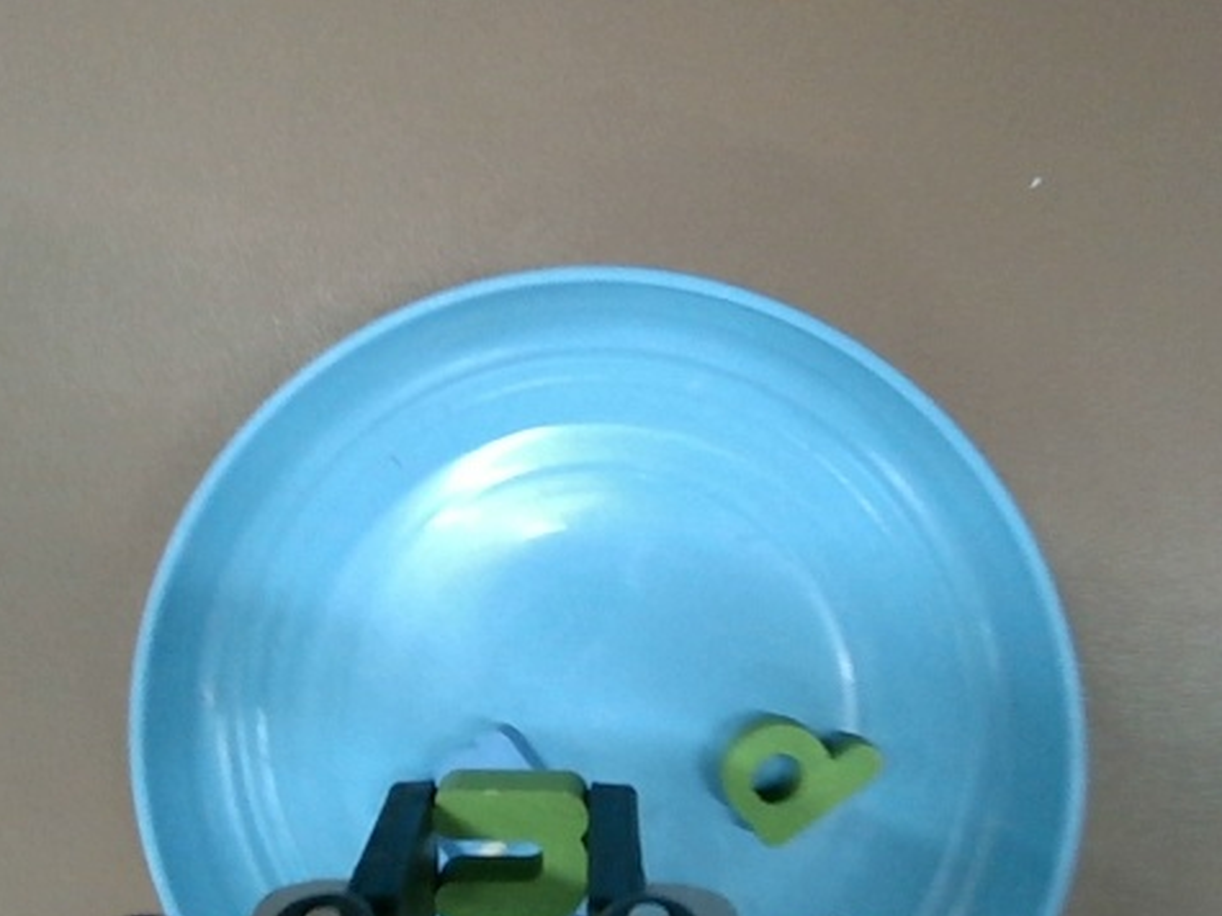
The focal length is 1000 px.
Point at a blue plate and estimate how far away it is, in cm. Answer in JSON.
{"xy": [611, 515], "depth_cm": 22.7}
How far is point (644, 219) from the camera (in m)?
0.232
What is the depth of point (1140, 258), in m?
0.223
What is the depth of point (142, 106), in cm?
24.1
